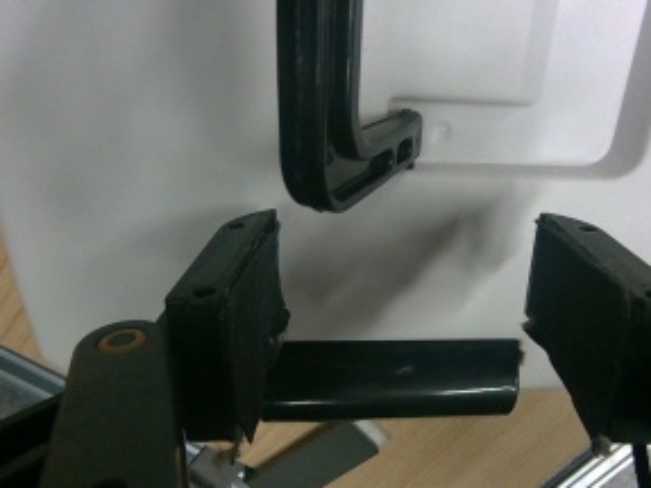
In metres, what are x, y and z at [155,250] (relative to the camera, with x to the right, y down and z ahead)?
(-0.040, 0.002, 0.119)

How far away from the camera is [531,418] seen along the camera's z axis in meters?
0.176

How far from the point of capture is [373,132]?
8.7 cm

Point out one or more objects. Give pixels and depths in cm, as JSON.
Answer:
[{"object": "lid", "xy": [107, 132], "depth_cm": 10.8}, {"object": "handle", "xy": [318, 87], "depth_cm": 6.2}, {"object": "black latch", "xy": [391, 377], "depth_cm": 12.9}]

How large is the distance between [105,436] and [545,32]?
0.109m

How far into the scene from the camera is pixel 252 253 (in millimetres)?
83

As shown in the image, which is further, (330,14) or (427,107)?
(427,107)

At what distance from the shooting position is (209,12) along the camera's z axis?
0.099m

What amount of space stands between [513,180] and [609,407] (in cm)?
5.8

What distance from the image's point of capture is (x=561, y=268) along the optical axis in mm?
87

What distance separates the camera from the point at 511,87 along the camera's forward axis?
106mm

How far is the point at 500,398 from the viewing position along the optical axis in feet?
0.425

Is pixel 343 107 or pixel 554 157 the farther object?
pixel 554 157

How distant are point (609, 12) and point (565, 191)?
41 millimetres

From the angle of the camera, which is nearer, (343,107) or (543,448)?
(343,107)

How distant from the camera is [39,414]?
0.223 ft

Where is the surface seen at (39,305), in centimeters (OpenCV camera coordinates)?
(-6.9, 1.5, 12.4)

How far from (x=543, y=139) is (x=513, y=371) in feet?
0.202
